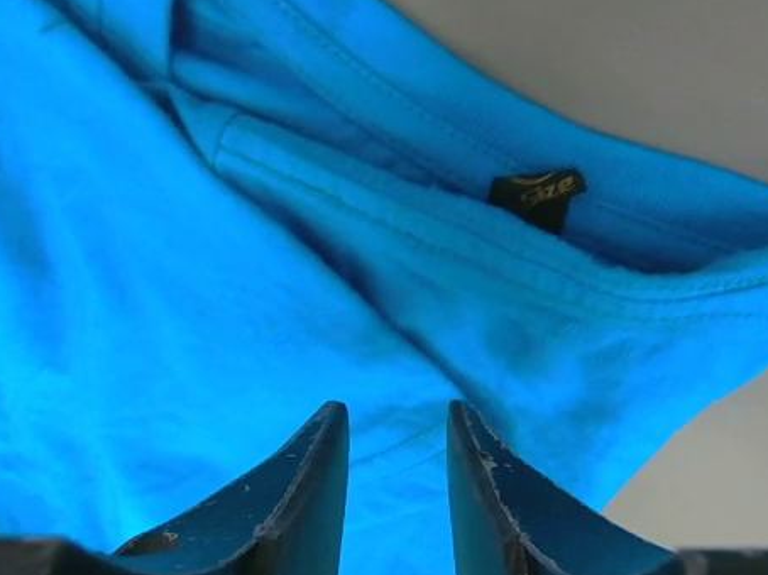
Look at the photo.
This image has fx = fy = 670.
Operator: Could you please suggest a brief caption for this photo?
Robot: Gripper above a blue garment
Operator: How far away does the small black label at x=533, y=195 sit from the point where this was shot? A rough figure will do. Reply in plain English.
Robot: It's 14 cm away.
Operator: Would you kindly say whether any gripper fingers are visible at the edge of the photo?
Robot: Yes, two dark fingers.
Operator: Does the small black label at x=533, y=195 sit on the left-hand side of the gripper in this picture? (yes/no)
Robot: no
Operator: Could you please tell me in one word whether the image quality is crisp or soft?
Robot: Soft
